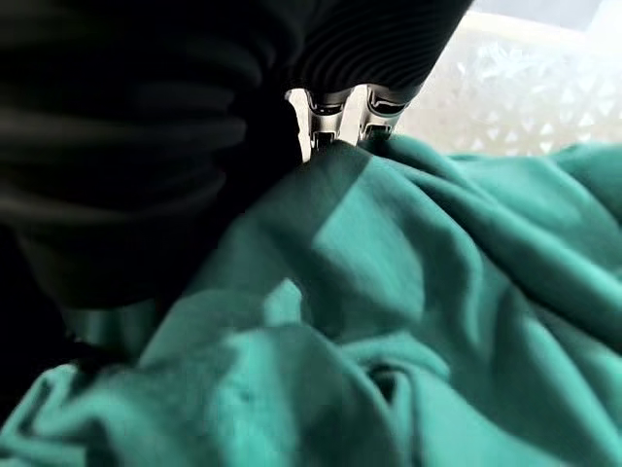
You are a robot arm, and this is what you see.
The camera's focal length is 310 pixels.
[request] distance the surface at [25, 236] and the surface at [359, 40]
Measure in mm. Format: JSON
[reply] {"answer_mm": 84}
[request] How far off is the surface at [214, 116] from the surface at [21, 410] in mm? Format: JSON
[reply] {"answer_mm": 82}
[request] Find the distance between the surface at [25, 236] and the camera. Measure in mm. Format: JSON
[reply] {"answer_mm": 64}
